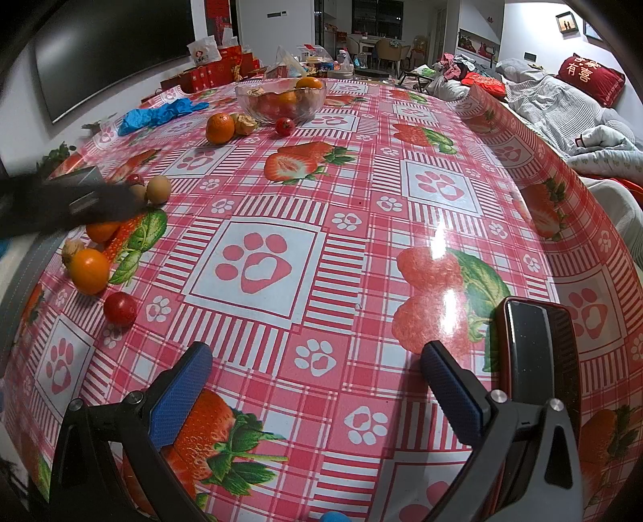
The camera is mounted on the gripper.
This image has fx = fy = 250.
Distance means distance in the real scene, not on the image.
distance the spot at pixel x=430, y=270 and the spot at pixel x=424, y=152
=> 17.3 cm
How far does the camera sit from the spot at pixel x=424, y=152?
=> 23.4 cm
From this vantage point, how far off is the spot at pixel x=481, y=116?
=> 30.9 cm
How far does the camera sit from the spot at pixel x=177, y=171?
=> 22.1 cm
How big is the depth gap between the spot at pixel x=430, y=270 and the spot at pixel x=465, y=321?
=> 2.1 cm
Is it the case that the spot at pixel x=436, y=470 is closer to the camera than the spot at pixel x=267, y=297? Answer yes or no.
=> Yes
I'd like to know the distance between the spot at pixel x=436, y=470 and the spot at pixel x=267, y=297.
=> 12.5 cm
